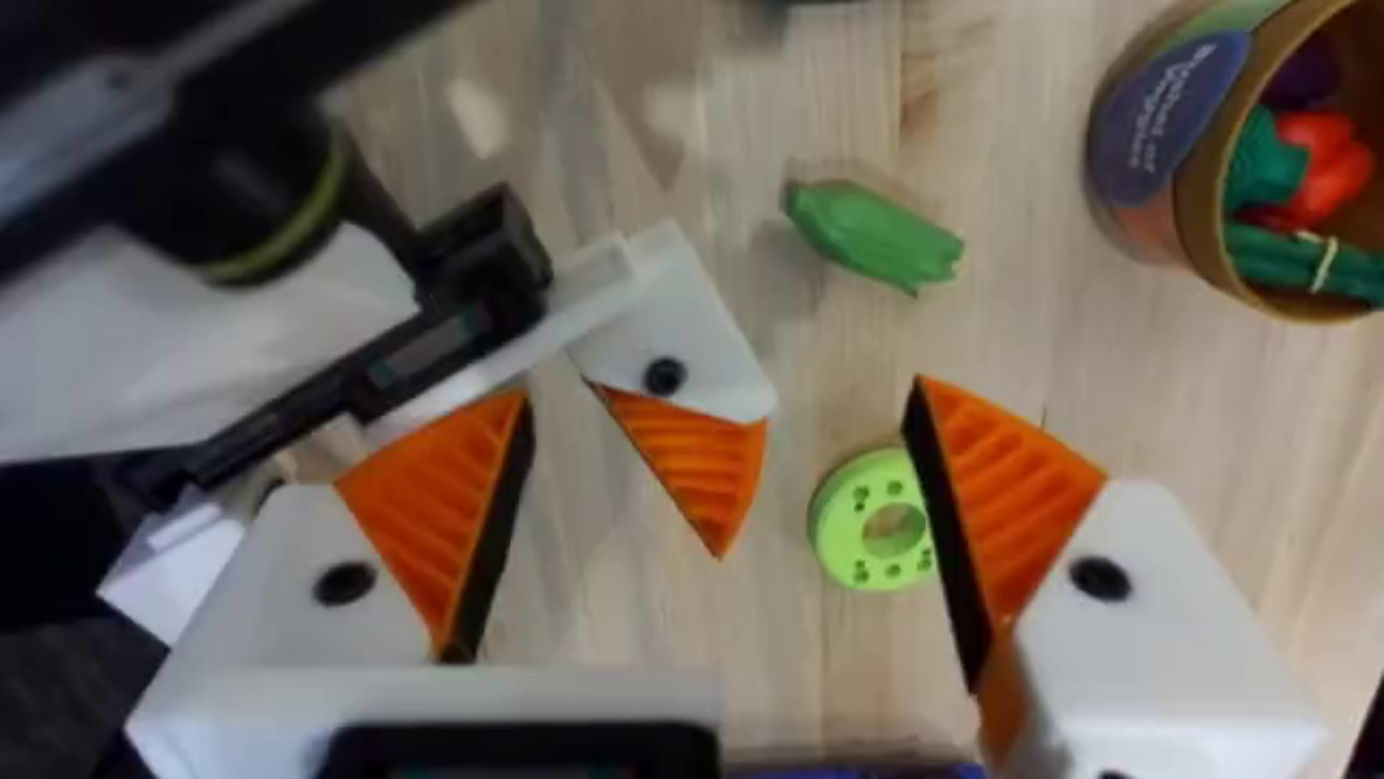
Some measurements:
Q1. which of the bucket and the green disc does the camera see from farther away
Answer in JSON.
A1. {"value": "green disc"}

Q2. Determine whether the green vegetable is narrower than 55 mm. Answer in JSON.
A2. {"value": true}

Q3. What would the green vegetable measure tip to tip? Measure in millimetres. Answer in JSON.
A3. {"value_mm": 90}

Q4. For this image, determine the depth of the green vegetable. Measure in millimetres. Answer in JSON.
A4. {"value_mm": 357}

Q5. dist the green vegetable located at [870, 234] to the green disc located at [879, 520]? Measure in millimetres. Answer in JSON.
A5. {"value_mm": 185}

